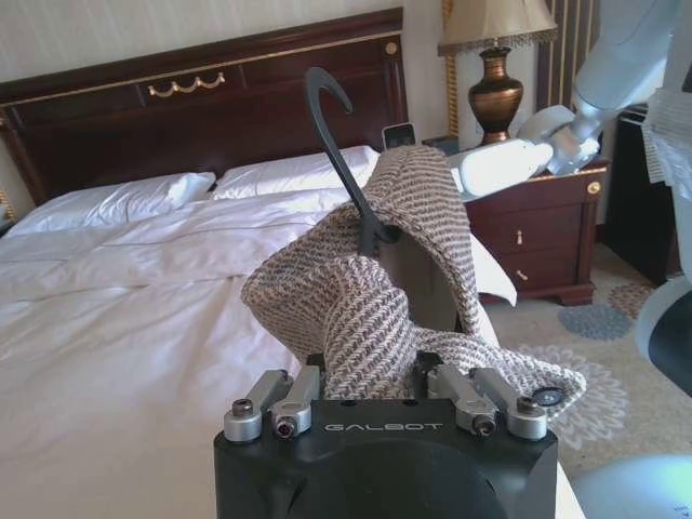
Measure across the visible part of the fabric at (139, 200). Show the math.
Physical size ≈ 78.9 cm
Opposite edges: (21, 221), (208, 188)
Size in the image = √((208 - 21)² + (221 - 188)²) = 190 px
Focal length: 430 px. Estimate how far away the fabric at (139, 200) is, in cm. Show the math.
Distance from the camera = focal length × physical size / size in the image = 430 × 78.9 / 190 = 178.6 cm
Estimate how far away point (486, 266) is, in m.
1.023
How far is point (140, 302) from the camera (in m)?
1.037
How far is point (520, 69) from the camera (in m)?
1.853
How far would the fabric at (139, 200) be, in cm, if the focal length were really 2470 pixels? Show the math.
Distance from the camera = focal length × physical size / size in the image = 2470 × 78.9 / 190 = 1025.7 cm
